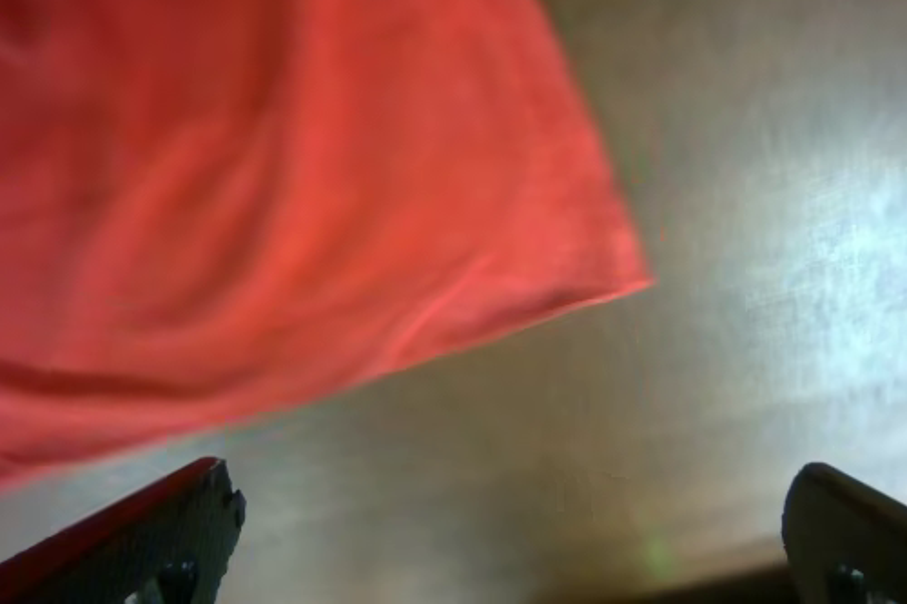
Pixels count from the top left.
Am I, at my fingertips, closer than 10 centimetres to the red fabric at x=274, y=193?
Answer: No.
